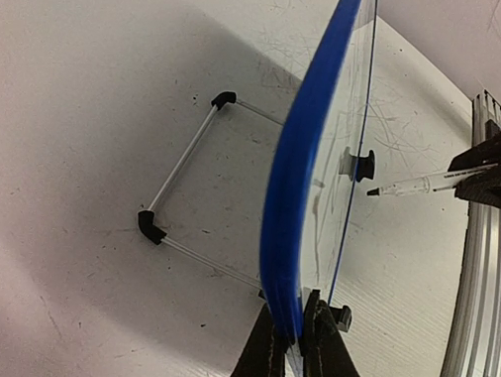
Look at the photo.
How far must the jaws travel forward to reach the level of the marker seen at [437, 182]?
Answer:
around 3.4 in
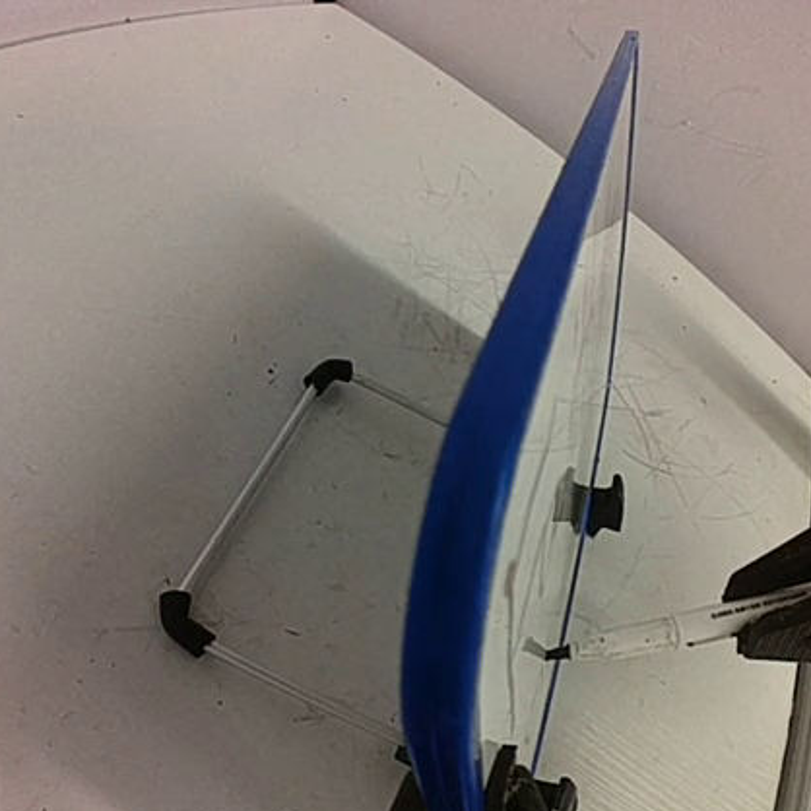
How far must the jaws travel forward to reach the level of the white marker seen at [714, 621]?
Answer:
around 2.6 in
